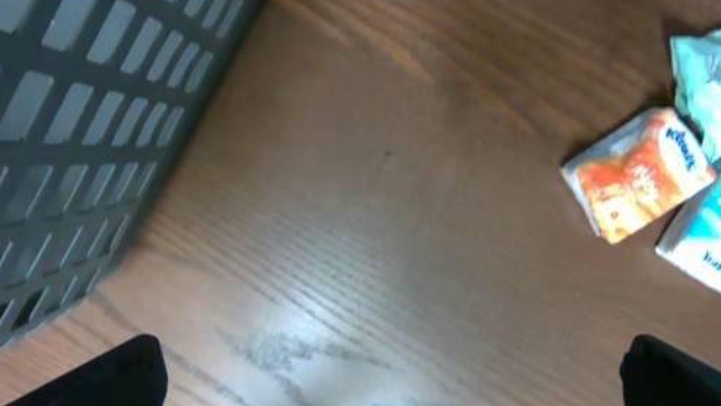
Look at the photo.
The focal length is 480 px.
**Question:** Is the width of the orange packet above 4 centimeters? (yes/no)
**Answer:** yes

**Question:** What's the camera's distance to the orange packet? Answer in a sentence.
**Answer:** Measured from the camera, the orange packet is 27.1 centimeters away.

